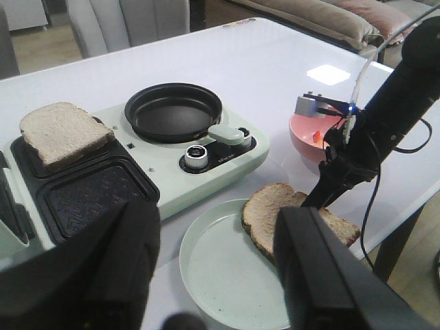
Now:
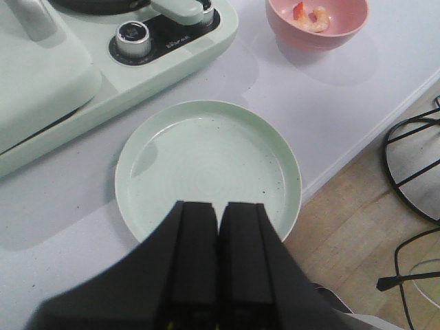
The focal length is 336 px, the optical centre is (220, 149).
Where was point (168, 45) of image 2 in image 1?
[219, 160]
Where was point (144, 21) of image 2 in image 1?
[204, 145]
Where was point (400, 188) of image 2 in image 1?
out of view
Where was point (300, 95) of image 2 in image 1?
hidden
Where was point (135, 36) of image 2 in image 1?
[197, 154]
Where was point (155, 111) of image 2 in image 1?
[208, 209]
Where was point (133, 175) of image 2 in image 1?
[191, 255]
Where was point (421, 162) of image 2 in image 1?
out of view
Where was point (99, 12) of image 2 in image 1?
[173, 141]
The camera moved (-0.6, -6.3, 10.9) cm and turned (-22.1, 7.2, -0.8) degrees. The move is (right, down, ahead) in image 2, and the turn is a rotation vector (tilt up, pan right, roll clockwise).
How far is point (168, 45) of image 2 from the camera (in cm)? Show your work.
Same point in image 1: (219, 160)
Lens distortion: small
With the camera's turn undone = (219, 160) rotated by (22.1, -7.2, 0.8) degrees = (175, 24)
Parallax in y = 24 - 45 = -21 px
Pixels from centre = 24 - 149 = -125 px
Depth = (focal length · move down - pixels from centre · move ahead) / parallax = (336 · (-6.3) - (-125) · 10.9) / (-21) = (-2116.8 - (-1362.5)) / (-21) = -754.3 / (-21) = 35.9 cm
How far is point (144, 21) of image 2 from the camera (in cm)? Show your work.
Same point in image 1: (204, 145)
Lens distortion: small
With the camera's turn undone = (204, 145) rotated by (22.1, -7.2, 0.8) degrees = (158, 6)
Parallax in y = 6 - 21 = -15 px
Pixels from centre = 6 - 149 = -143 px
Depth = (focal length · move down - pixels from centre · move ahead) / parallax = (336 · (-6.3) - (-143) · 10.9) / (-15) = (-2116.8 - (-1558.7)) / (-15) = -558.1 / (-15) = 37.2 cm
